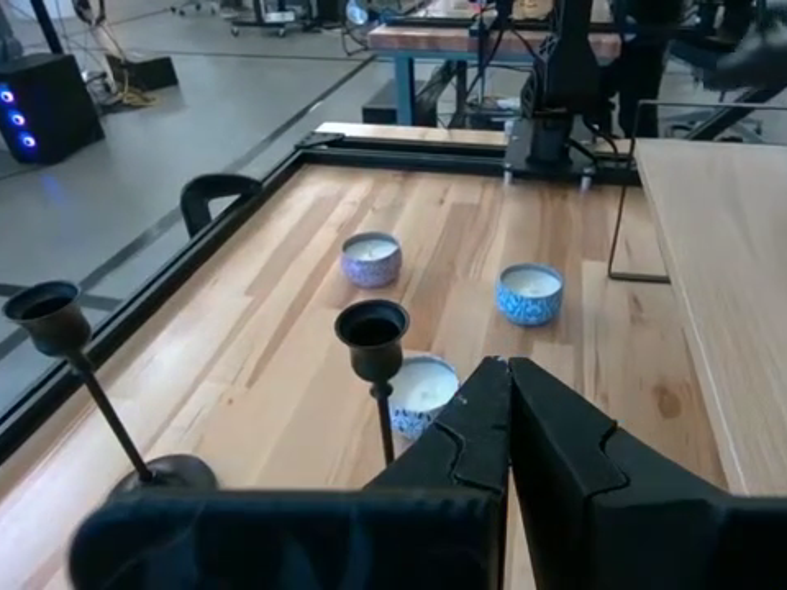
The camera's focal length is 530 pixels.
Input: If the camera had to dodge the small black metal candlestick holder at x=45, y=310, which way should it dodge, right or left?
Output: right
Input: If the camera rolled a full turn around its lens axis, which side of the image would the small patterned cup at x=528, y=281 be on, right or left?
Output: right
